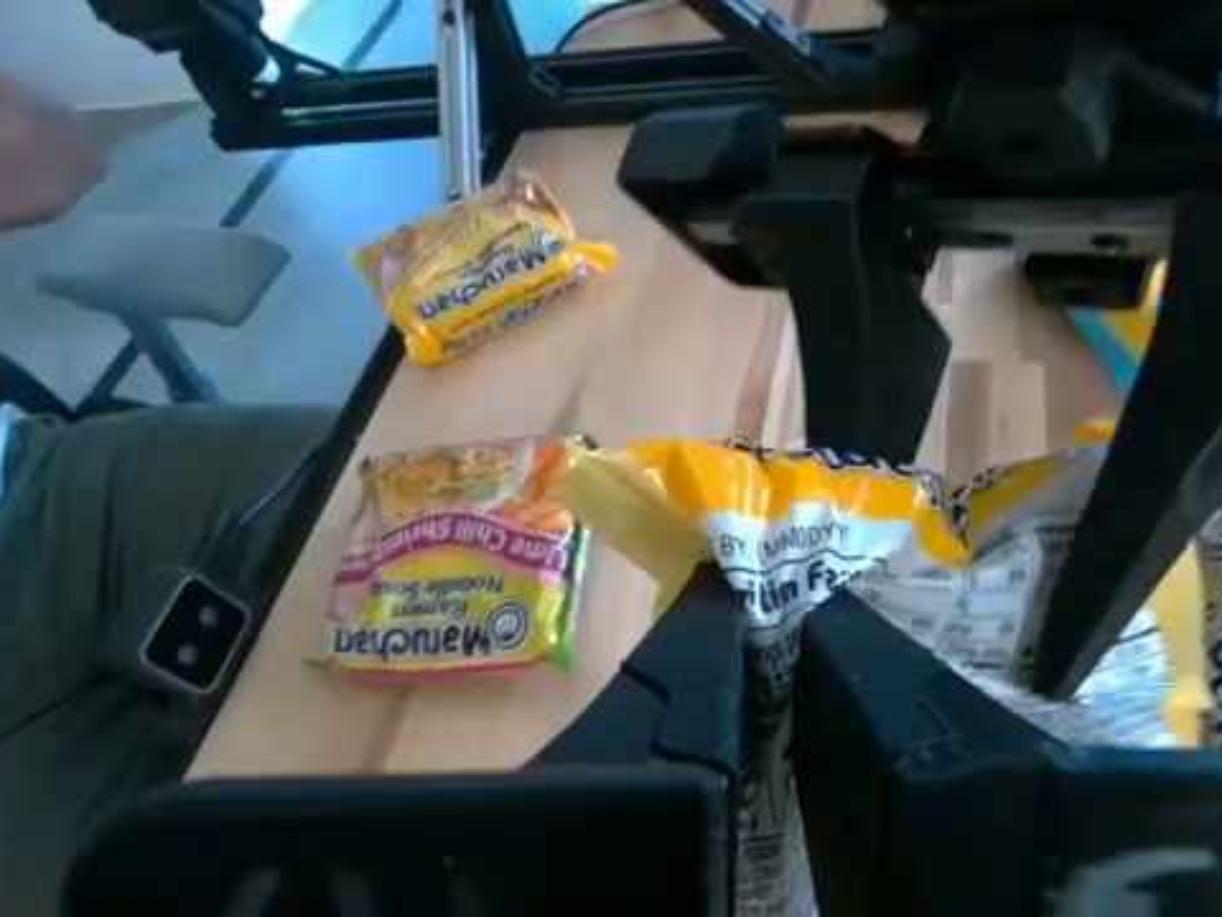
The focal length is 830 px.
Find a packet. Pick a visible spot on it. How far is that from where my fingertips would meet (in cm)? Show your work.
Where the fingertips would meet: at (764, 598), depth ≈ 10.9 cm
Packet: at (467, 271), depth ≈ 48.6 cm
Ahead = object depth - fingertip depth = 48.6 - 10.9 = 37.7 cm
Right of the fingertips ≈ -13.8 cm
Down from the fingertips ≈ -12.8 cm
Total distance = √(ahead² + right² + down²) = √(37.7² + (-13.8)² + (-12.8)²) = 42.1 cm
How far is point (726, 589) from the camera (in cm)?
9.5
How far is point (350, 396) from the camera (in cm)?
49.0
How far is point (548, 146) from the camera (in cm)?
60.6
